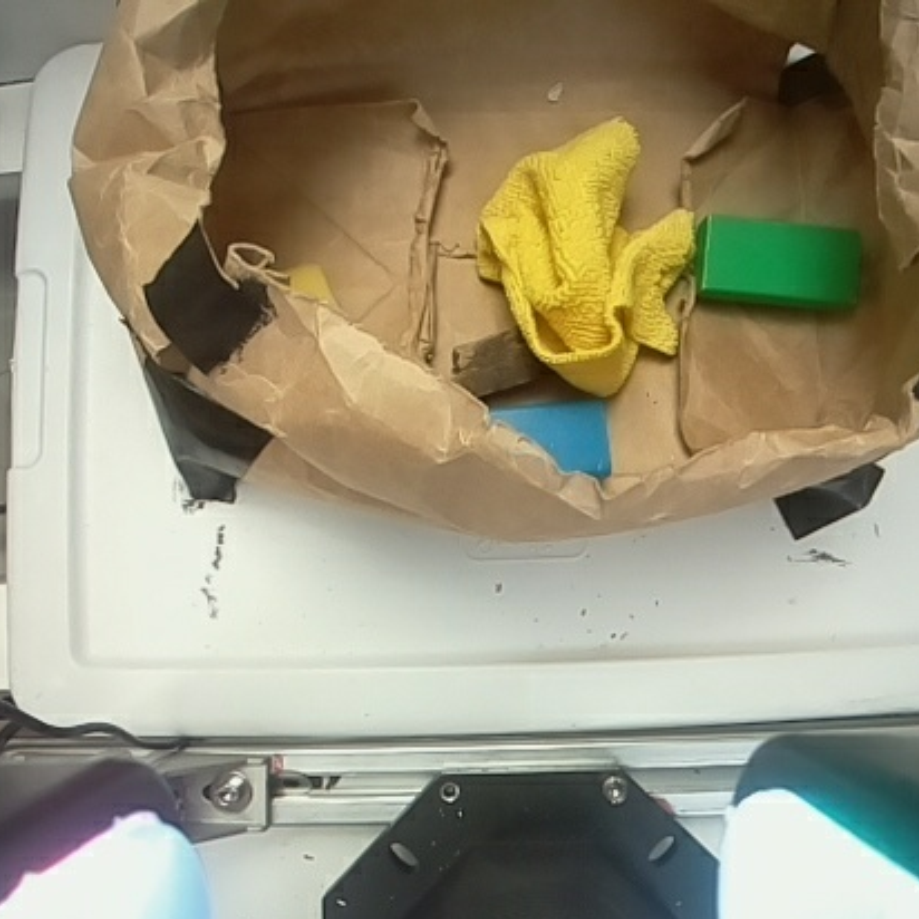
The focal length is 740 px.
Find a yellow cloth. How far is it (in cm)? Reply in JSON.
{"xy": [585, 244], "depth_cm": 24.8}
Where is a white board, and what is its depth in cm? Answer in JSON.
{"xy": [538, 616], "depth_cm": 28.6}
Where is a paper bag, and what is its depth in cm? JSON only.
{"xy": [355, 404], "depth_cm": 17.2}
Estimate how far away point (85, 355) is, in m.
0.299
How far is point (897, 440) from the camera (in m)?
0.167
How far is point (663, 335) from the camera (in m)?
0.285
